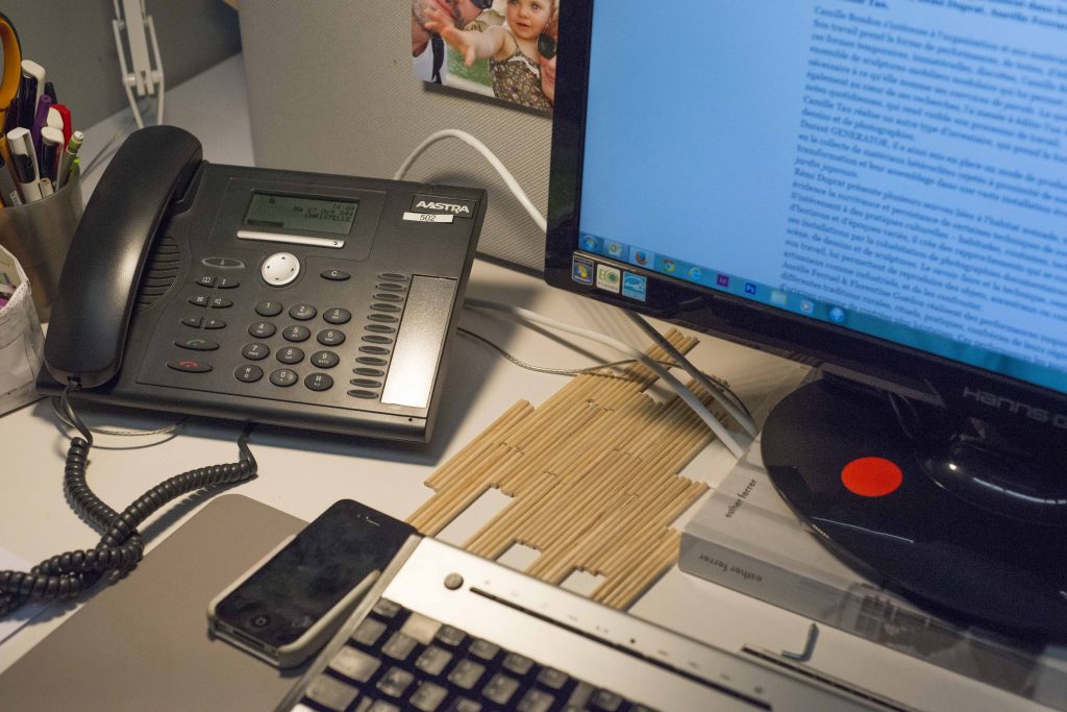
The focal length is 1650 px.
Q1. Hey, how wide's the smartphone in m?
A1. 0.050 m

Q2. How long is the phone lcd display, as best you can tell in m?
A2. 0.066 m

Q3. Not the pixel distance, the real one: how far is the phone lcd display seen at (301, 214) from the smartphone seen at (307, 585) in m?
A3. 0.279 m

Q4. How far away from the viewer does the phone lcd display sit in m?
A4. 1.030 m

